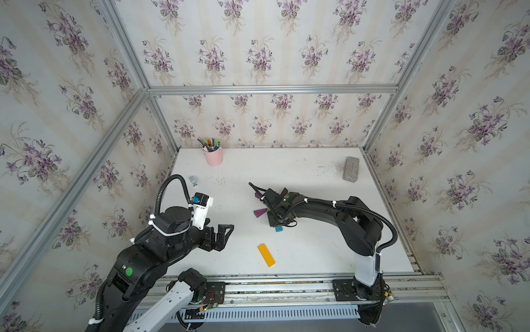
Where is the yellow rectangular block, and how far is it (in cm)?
(269, 260), 82.0 cm
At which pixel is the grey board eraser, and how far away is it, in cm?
(351, 166), 110.4 cm
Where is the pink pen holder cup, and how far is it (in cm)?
(213, 161), 112.9 cm
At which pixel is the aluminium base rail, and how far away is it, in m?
(299, 299), 0.734 m
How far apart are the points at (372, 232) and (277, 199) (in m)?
0.33
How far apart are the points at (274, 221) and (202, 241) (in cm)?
35.6
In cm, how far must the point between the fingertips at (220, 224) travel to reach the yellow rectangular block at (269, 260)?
31.5
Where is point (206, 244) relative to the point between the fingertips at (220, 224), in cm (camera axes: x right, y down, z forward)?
-1.6, 2.3, -10.0
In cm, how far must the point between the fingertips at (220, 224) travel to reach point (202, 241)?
10.5
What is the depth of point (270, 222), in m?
0.82
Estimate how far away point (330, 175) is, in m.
1.10
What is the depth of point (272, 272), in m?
0.80
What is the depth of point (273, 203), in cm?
72.6
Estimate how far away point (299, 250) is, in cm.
85.1
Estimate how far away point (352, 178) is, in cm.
105.7
